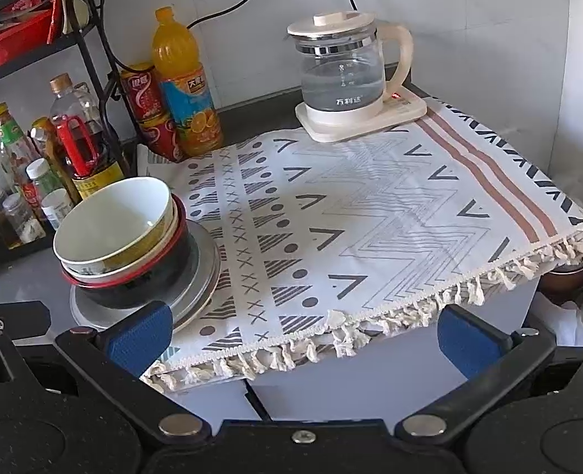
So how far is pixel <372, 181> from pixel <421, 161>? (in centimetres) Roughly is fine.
roughly 9 cm
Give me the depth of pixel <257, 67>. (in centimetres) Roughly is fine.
Around 75 cm.
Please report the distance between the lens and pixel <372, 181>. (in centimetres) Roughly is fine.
Roughly 59 cm.
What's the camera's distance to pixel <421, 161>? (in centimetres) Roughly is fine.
The camera is 60 cm from pixel <421, 161>.
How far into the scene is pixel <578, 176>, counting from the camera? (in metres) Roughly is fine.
Depth: 1.02 m.
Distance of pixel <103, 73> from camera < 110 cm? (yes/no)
yes
